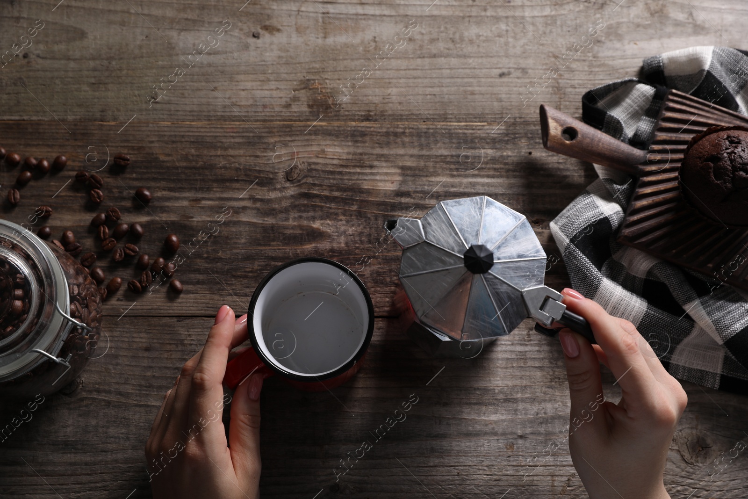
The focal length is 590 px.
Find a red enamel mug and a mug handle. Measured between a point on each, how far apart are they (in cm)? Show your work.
Red enamel mug: pixel (306, 325), depth ≈ 42.7 cm
Mug handle: pixel (244, 368), depth ≈ 40.6 cm
Gap in the image plane ≈ 4.8 cm
Depth gap = 42.7 − 40.6 = 2.1 cm
Distance = √(gap in the image plane² + depth gap²) = √(4.8² + 2.1²) = 5.2 cm
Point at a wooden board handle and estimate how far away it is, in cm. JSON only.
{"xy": [586, 142], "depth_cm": 44.9}
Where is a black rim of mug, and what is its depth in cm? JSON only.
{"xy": [274, 361], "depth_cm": 36.9}
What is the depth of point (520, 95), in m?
0.491
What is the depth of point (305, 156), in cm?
48.2
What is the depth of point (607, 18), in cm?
50.1
